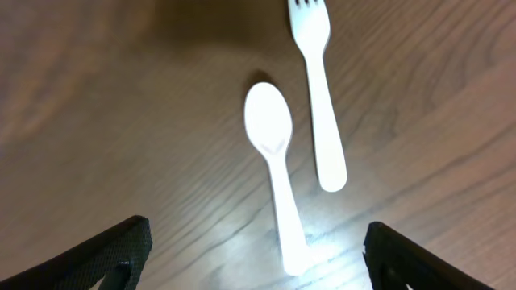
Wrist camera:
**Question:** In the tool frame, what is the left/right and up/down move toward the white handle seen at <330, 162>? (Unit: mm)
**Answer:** 58mm right and 27mm down

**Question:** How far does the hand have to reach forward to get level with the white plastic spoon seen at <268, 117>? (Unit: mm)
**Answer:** 114mm

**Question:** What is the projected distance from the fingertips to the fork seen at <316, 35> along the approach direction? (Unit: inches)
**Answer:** 4.7in

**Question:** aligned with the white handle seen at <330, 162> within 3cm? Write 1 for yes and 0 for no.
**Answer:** 0

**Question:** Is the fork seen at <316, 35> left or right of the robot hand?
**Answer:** right

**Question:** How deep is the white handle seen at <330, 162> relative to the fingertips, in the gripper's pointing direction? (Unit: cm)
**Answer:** 10.8cm

